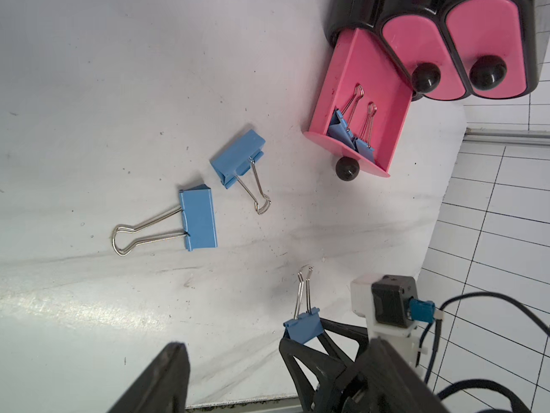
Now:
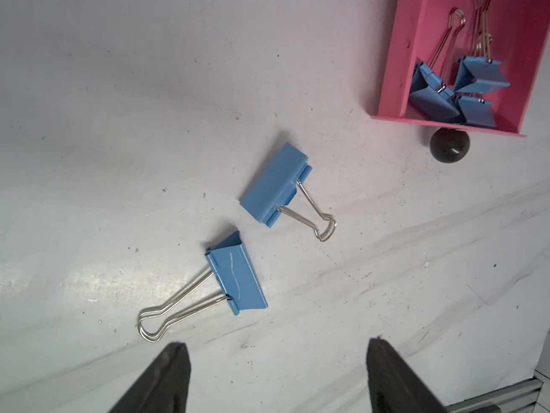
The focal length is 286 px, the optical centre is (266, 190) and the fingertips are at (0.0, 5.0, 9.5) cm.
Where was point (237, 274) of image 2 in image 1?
[199, 216]
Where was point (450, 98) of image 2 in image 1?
[351, 138]
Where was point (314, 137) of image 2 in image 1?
[266, 135]
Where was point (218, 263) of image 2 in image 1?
[186, 202]
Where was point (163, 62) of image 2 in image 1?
[183, 44]
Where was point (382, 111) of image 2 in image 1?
[311, 131]
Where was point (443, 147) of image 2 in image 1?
[343, 169]
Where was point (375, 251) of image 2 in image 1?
[292, 236]
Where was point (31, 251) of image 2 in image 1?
[49, 143]
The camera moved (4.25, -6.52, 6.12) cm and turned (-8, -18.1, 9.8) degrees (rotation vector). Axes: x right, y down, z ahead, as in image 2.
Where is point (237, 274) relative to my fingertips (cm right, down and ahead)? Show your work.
In image 1: (199, 216)
Lens distortion: small
Corrected for the turn = (199, 216) rotated by (8, 18.1, -9.8) degrees = (292, 179)
Disparity in y = 179 − 274 = -95 px
Pixels from centre = 179 − 190 = -11 px
Depth = (focal length × move down − pixels from centre × move ahead) ÷ disparity = (286 × (-6.52) − (-11) × 6.12) ÷ (-95) = (-1864.72 − (-67.32)) ÷ (-95) = -1797.4 ÷ (-95) = 18.9 cm
Right of the camera ≈ -1.9 cm
Down from the camera ≈ 5.2 cm
From the fingertips = (right, down, depth) − fingertips = (-1.9, 5.2, 18.9) − (0.0, 5.0, 9.5) = (-1.9, 0.2, 9.4) cm
Between the fingers? no
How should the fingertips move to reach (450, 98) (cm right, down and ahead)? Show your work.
In image 1: (351, 138)
Lens distortion: small
Corrected for the turn = (351, 138) rotated by (8, 18.1, -9.8) degrees = (453, 57)
Disparity in y = 57 − 98 = -41 px
Pixels from centre = 57 − 190 = -133 px
Depth = (focal length × move down − pixels from centre × move ahead) ÷ disparity = (286 × (-6.52) − (-133) × 6.12) ÷ (-41) = (-1864.72 − (-813.96)) ÷ (-41) = -1050.76 ÷ (-41) = 25.6 cm
Right of the camera ≈ 16.5 cm
Down from the camera ≈ -7.7 cm
From the fingertips = (right, down, depth) − fingertips = (16.5, -7.7, 25.6) − (0.0, 5.0, 9.5) = (16.5, -12.7, 16.1) cm
Between the fingers? no
